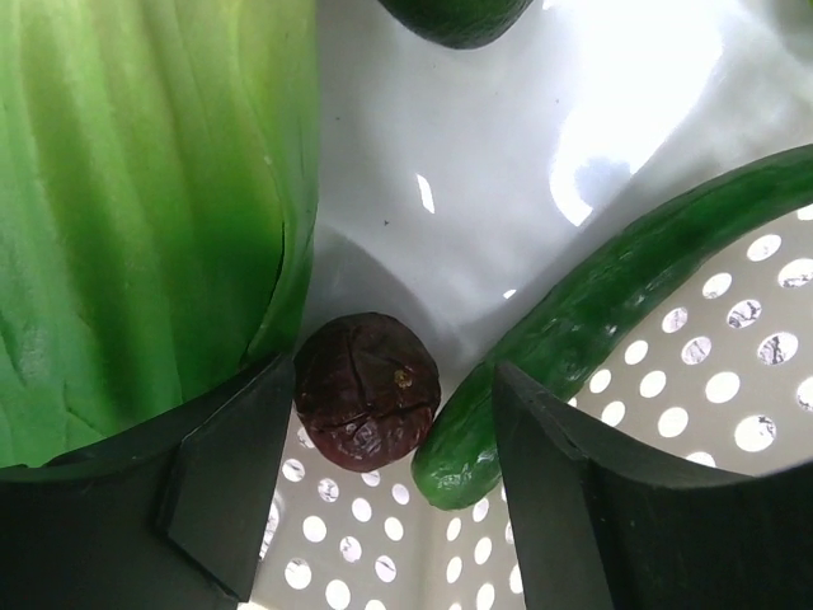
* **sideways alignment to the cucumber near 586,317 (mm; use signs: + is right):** 58
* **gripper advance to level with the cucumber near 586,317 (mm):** 11
